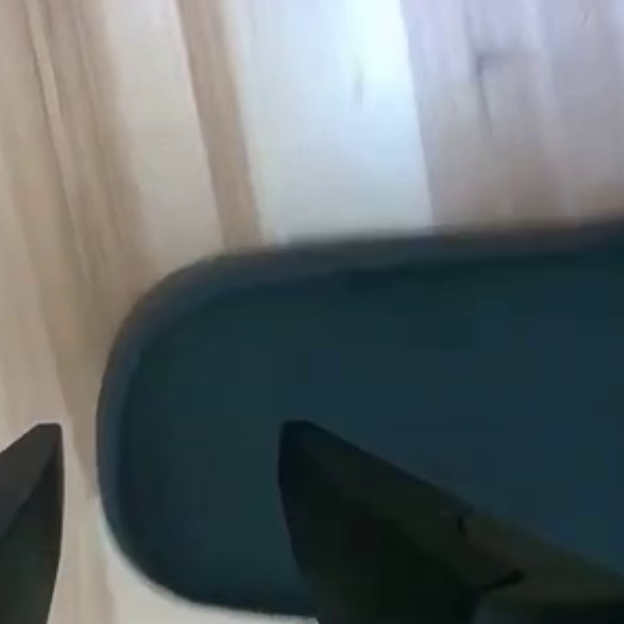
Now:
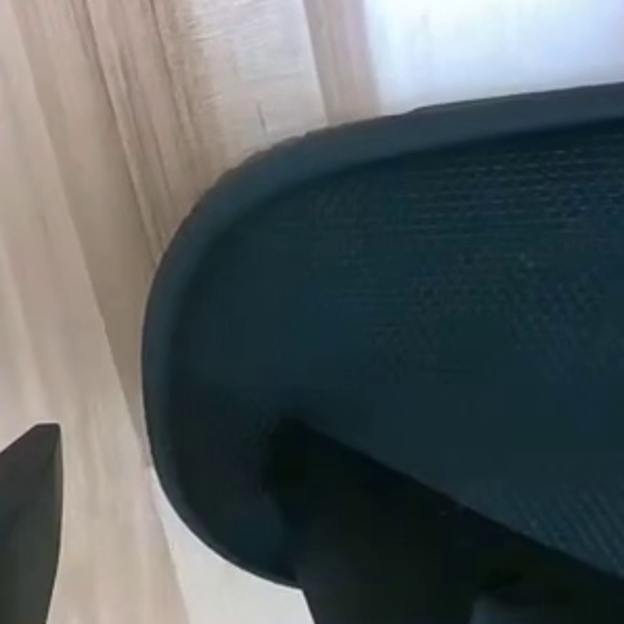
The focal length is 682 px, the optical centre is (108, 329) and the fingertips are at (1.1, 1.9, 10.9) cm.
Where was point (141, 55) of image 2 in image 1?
[93, 190]
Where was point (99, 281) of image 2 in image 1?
[59, 353]
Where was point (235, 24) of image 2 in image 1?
[159, 169]
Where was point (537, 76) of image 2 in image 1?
[368, 221]
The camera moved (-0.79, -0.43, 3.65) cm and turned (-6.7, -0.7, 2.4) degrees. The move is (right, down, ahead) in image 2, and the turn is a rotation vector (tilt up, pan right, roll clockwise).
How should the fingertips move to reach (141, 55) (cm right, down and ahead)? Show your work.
In image 1: (93, 190)
Lens distortion: small
With the camera's turn undone = (93, 190) rotated by (6.7, 0.7, -2.4) degrees = (93, 105)
Shift in y = 105 - 55 = 50 px
Pixels from centre = 105 - 329 = -224 px
Depth = (focal length * move down - pixels from centre * move ahead) / shift = (682 * (-0.43) - (-224) * 3.65) / 50 = (-293.26 - (-817.6)) / 50 = 524.34 / 50 = 10.5 cm
Right of the camera = (x - centre x) * depth / focal length = (141 - 108) * 10.5 / 682 = 0.5 cm
Down from the camera = (y - centre y) * depth / focal length = (55 - 329) * 10.5 / 682 = -4.2 cm
From the fingertips = (right, down, depth) - fingertips = (0.5, -4.2, 10.5) - (1.1, 1.9, 10.9) = (-0.6, -6.1, -0.4) cm
Would closing now pinch that exact spot? no
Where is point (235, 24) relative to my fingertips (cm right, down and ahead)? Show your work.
In image 1: (159, 169)
Lens distortion: small
With the camera's turn undone = (159, 169) rotated by (6.7, 0.7, -2.4) degrees = (161, 80)
Shift in x = 161 - 235 = -74 px
Pixels from centre = 161 - 108 = 53 px
Depth = (focal length * move right - pixels from centre * move ahead) / shift = (682 * (-0.79) - 53 * 3.65) / (-74) = (-538.78 - 193.45) / (-74) = -732.23 / (-74) = 9.9 cm
Right of the camera = (x - centre x) * depth / focal length = (235 - 108) * 9.9 / 682 = 1.8 cm
Down from the camera = (y - centre y) * depth / focal length = (24 - 329) * 9.9 / 682 = -4.4 cm
From the fingertips = (right, down, depth) - fingertips = (1.8, -4.4, 9.9) - (1.1, 1.9, 10.9) = (0.7, -6.3, -1.0) cm
Would closing now pinch that exact spot? no
